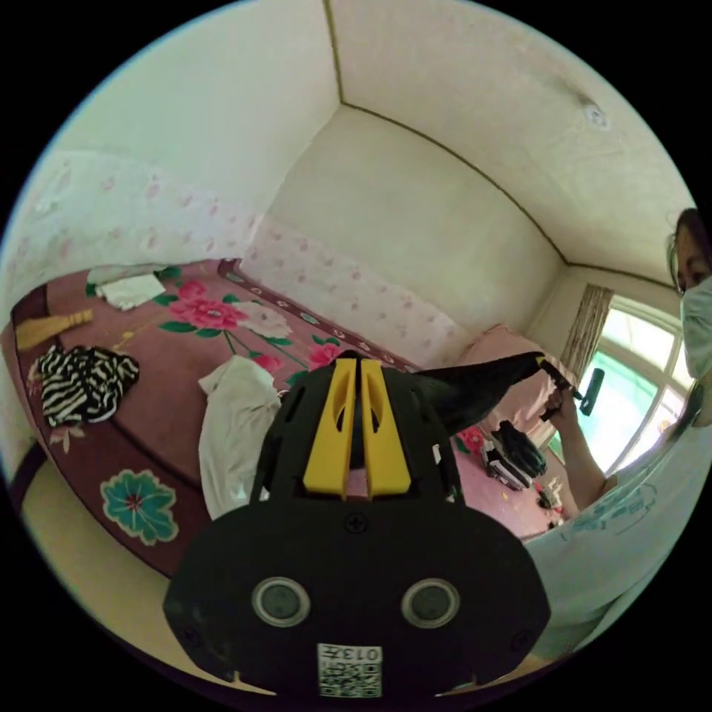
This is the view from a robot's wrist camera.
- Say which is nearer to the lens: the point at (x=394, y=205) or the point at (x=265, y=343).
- The point at (x=265, y=343)
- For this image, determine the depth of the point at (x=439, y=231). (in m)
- 1.67 meters
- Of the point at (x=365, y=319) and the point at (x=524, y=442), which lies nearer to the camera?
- The point at (x=524, y=442)
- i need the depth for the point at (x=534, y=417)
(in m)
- 1.30 meters
